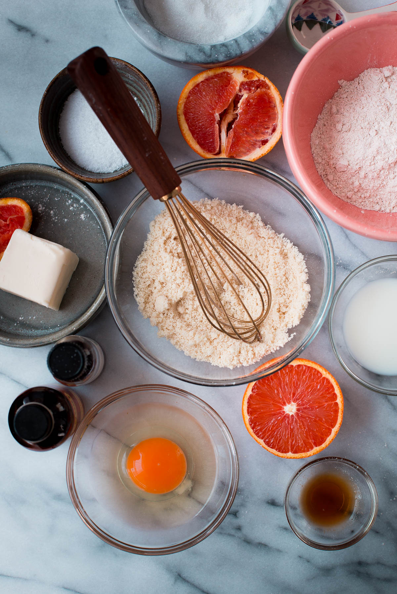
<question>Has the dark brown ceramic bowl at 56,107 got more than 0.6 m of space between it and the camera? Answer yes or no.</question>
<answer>no</answer>
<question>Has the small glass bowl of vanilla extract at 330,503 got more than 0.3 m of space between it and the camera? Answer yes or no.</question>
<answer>yes</answer>
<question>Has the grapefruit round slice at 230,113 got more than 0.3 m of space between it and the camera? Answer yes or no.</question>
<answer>yes</answer>
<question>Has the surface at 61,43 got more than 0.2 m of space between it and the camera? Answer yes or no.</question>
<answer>yes</answer>
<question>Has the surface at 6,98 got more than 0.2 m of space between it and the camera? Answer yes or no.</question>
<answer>yes</answer>
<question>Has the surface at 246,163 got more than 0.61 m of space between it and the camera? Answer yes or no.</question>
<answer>no</answer>
